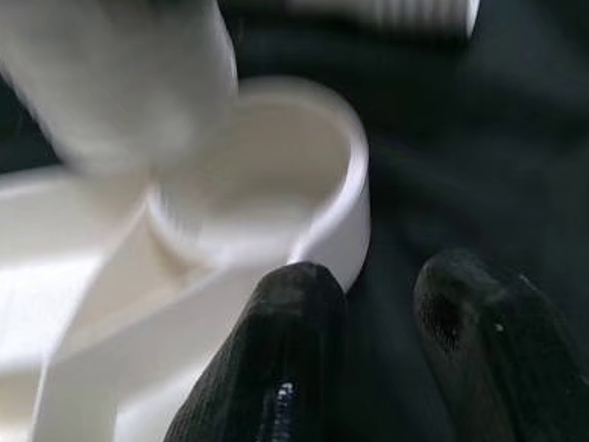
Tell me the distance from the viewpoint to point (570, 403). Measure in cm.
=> Its depth is about 5.8cm.
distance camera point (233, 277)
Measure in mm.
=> About 144mm from the camera.
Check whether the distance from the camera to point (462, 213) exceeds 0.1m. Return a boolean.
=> True
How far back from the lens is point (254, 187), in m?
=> Roughly 0.183m from the viewpoint.
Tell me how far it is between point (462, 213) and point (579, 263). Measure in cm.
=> About 3.4cm, straight-line.
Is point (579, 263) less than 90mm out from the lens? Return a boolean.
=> False
